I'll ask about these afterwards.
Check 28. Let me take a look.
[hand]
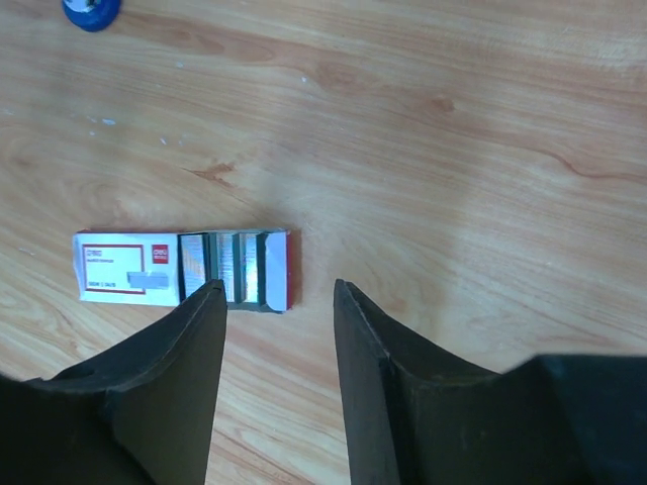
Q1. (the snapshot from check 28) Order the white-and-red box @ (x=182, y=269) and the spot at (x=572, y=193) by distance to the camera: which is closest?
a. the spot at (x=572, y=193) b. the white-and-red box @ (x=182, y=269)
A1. a. the spot at (x=572, y=193)

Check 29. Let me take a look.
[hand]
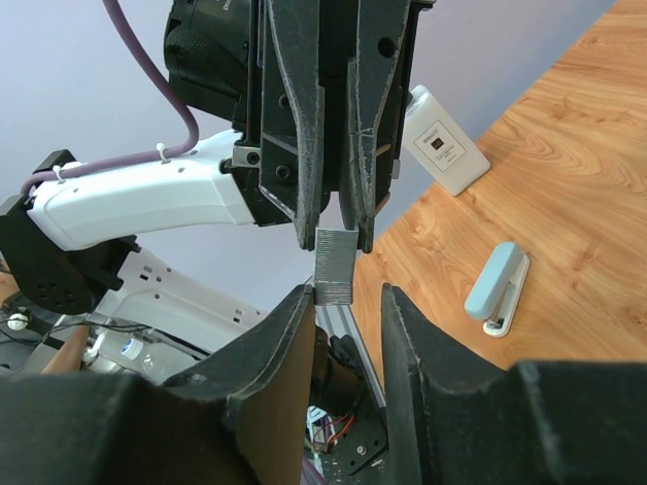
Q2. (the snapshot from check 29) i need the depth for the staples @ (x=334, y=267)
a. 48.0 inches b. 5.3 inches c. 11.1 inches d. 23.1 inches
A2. b. 5.3 inches

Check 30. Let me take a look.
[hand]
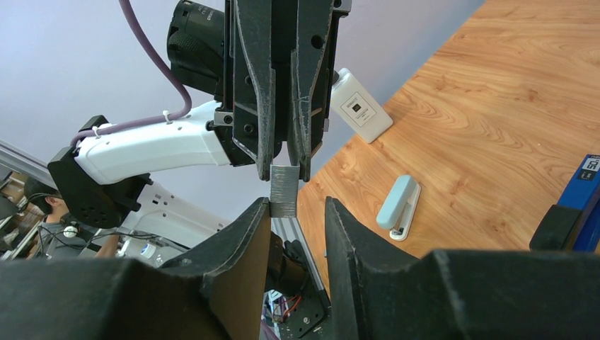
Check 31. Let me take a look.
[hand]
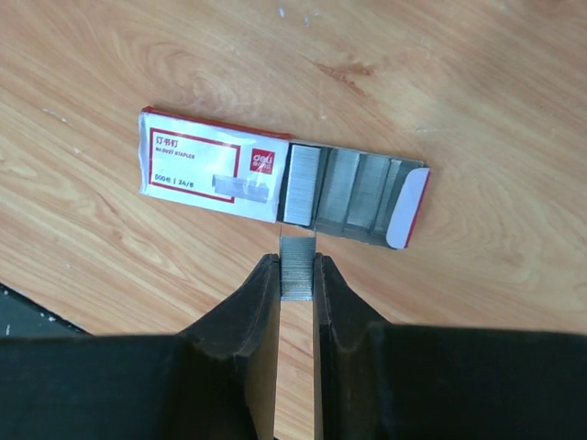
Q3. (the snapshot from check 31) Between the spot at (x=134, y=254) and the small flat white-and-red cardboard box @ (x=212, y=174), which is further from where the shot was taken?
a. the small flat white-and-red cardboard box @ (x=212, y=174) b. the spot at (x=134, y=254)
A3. b. the spot at (x=134, y=254)

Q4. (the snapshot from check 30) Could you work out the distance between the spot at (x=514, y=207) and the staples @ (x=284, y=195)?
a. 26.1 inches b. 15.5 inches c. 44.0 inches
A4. b. 15.5 inches

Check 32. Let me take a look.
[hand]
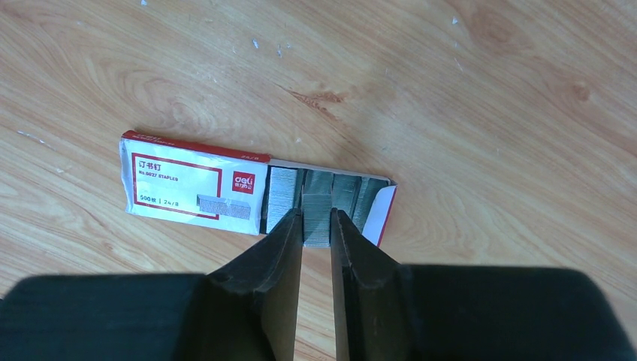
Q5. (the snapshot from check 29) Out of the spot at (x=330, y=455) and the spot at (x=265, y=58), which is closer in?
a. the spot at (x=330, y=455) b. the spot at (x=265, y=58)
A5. b. the spot at (x=265, y=58)

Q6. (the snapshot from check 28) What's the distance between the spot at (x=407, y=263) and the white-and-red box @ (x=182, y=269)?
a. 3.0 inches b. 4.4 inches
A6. b. 4.4 inches

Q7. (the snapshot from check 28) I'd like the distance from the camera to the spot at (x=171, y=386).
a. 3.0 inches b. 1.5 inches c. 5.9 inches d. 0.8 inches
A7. a. 3.0 inches

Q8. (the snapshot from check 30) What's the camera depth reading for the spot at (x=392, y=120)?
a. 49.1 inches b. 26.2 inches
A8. b. 26.2 inches

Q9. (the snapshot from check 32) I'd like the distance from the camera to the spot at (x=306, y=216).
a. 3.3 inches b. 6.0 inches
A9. b. 6.0 inches

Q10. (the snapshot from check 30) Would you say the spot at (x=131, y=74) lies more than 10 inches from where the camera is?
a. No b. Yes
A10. b. Yes

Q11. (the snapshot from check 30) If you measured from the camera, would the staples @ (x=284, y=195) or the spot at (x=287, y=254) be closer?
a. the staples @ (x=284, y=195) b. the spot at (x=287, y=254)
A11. a. the staples @ (x=284, y=195)

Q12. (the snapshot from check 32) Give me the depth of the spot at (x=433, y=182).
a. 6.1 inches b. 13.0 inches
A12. a. 6.1 inches

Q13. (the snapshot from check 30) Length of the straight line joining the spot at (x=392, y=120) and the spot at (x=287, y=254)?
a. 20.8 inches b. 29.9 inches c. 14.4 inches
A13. c. 14.4 inches

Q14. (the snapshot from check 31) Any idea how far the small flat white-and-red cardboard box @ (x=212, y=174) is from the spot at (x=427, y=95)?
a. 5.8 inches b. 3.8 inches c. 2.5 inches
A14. b. 3.8 inches

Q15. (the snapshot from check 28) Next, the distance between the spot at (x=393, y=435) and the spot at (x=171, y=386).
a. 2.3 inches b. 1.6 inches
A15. b. 1.6 inches

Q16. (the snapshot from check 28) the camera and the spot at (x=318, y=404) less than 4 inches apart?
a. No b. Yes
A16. a. No

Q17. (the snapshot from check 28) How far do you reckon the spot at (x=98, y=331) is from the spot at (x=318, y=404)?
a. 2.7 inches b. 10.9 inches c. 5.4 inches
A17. c. 5.4 inches

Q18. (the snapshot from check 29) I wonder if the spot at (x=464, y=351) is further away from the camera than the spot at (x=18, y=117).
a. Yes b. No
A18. b. No

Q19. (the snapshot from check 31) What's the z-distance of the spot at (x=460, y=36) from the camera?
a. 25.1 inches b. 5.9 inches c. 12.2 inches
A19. b. 5.9 inches

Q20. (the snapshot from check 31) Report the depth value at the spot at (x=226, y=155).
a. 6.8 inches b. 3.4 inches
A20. a. 6.8 inches

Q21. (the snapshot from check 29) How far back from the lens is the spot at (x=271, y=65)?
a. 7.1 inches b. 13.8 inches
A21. a. 7.1 inches

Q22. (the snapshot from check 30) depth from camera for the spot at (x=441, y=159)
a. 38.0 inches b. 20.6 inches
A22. b. 20.6 inches

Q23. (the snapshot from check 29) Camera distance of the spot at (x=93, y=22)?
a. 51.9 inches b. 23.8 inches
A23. b. 23.8 inches

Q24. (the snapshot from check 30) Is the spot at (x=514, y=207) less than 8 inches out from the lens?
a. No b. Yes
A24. a. No

